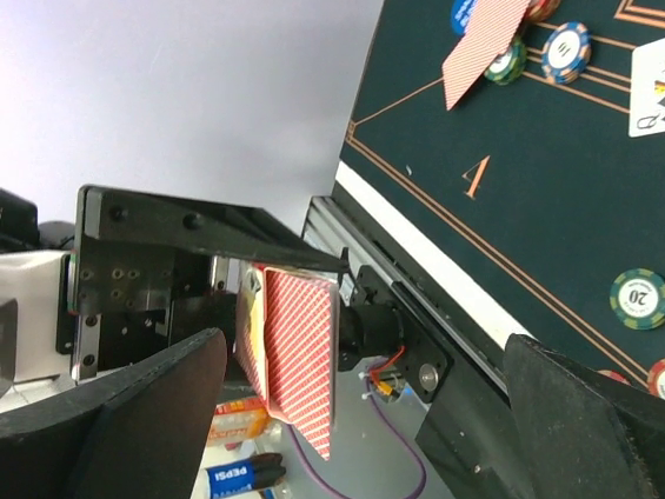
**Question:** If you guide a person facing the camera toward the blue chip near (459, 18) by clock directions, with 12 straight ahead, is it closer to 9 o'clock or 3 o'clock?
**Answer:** 9 o'clock.

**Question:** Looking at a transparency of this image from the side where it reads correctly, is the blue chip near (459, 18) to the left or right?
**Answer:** Right.

